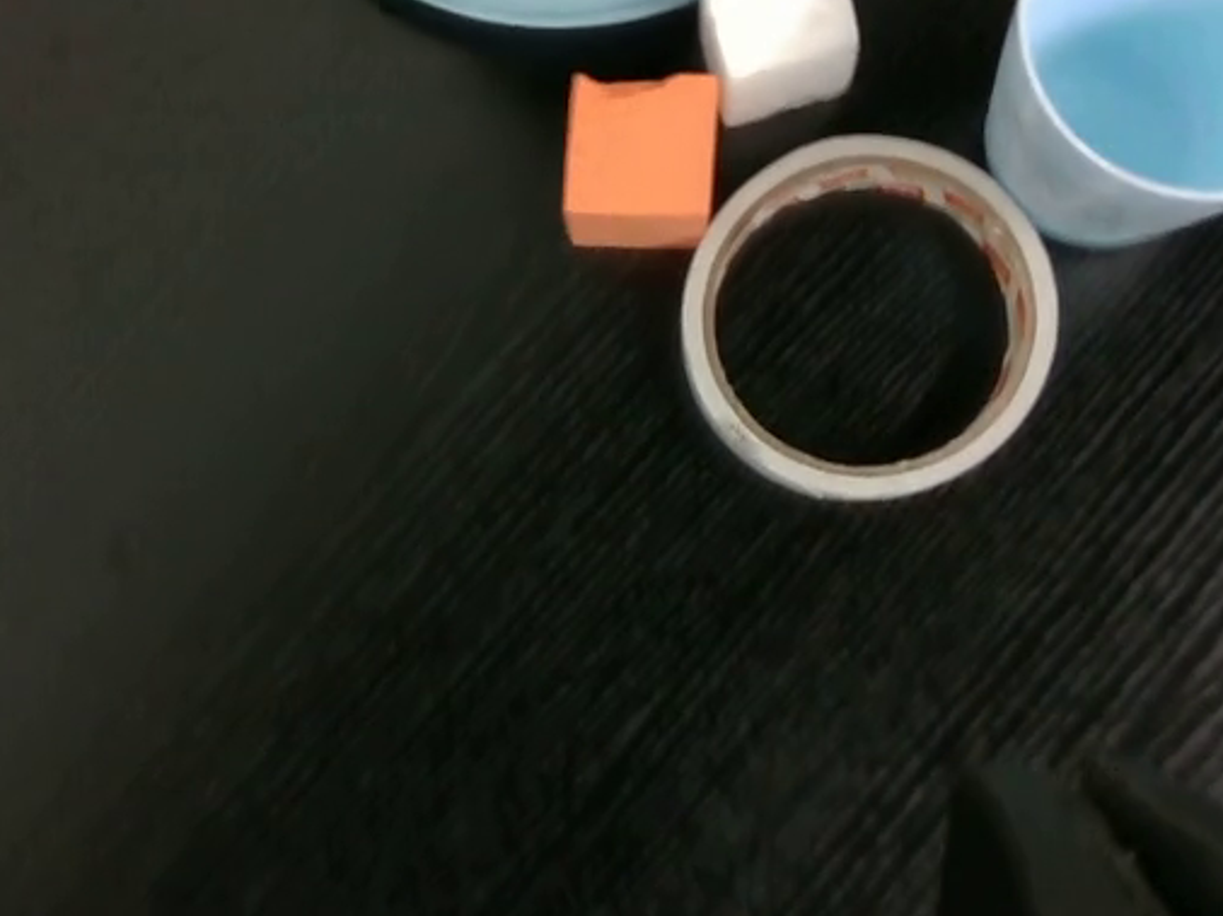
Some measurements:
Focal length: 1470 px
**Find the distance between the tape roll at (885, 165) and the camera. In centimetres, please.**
approx. 40.8 cm

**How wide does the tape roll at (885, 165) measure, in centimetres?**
approx. 9.6 cm

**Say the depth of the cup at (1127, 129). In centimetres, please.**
approx. 41.1 cm

